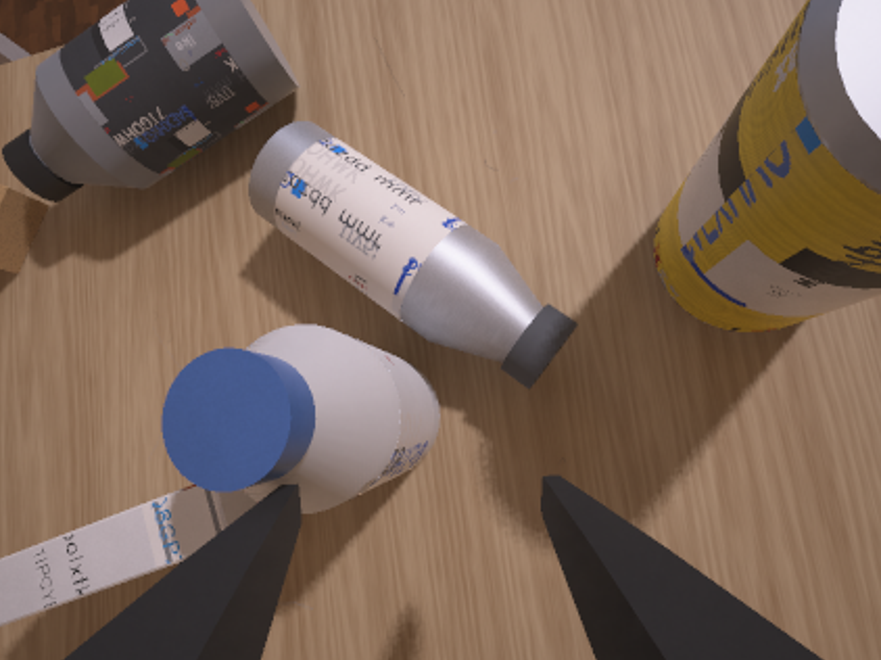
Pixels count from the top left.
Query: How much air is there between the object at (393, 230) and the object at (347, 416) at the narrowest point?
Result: ~12mm
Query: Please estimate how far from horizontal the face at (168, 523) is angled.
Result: ~0°
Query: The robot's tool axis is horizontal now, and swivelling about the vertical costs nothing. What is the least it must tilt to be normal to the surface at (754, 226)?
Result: ~0°
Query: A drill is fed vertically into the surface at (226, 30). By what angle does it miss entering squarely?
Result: ~41°
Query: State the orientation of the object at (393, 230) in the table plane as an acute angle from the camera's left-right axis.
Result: ~37°
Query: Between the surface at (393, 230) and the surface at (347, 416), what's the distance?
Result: ~84mm
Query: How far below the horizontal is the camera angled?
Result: ~77°
